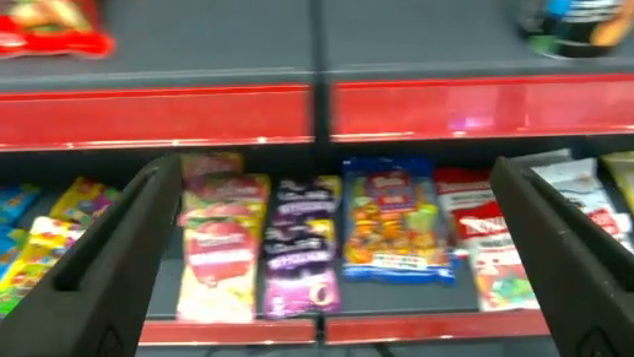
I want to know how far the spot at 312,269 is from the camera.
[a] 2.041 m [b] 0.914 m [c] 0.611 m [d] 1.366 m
c
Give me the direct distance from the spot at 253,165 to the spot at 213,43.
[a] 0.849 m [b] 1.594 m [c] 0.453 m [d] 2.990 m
c
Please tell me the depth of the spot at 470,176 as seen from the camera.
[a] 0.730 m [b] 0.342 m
a
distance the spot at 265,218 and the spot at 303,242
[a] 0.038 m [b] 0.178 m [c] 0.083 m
c
